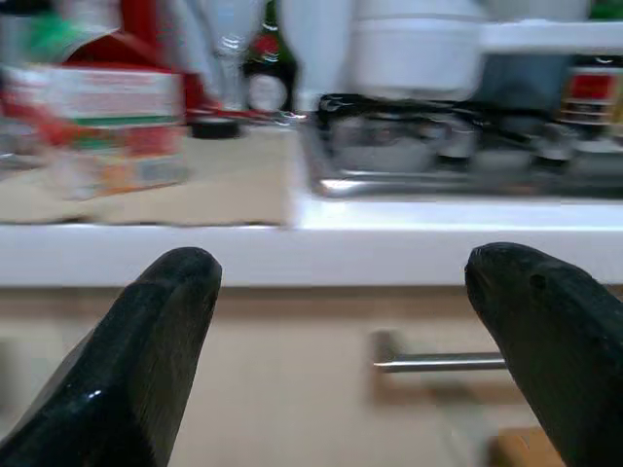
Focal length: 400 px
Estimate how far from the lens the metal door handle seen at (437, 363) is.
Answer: 24.2 cm
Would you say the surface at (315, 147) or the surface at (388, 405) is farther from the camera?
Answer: the surface at (315, 147)
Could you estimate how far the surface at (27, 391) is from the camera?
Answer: 25.9 cm
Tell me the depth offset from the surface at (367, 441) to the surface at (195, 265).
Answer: -20.6 cm
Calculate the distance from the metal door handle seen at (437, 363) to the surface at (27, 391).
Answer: 26.9 cm
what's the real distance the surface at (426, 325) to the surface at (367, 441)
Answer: 11.3 cm
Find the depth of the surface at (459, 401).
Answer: 28.0 cm
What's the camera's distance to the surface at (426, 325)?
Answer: 25.0 cm
